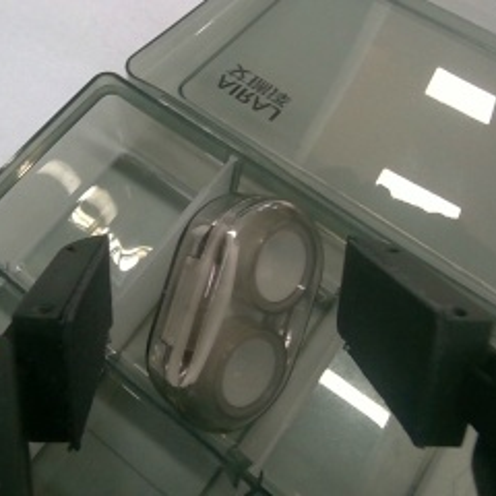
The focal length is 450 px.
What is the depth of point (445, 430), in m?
0.073
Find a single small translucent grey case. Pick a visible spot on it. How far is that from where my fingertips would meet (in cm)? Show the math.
Where the fingertips would meet: at (220, 273), depth: about 11.2 cm
Single small translucent grey case: at (238, 311), depth: about 11.7 cm
Forward = object depth - fingertip depth = 11.7 - 11.2 = 0.5 cm
Right of the fingertips: about 0.5 cm
Down from the fingertips: about 1.0 cm
Total distance = sqrt(forward^2 + right^2 + down^2) = sqrt(0.5^2 + 0.5^2 + 1.0^2) = 1.2 cm
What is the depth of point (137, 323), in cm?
13.8
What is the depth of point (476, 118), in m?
0.177
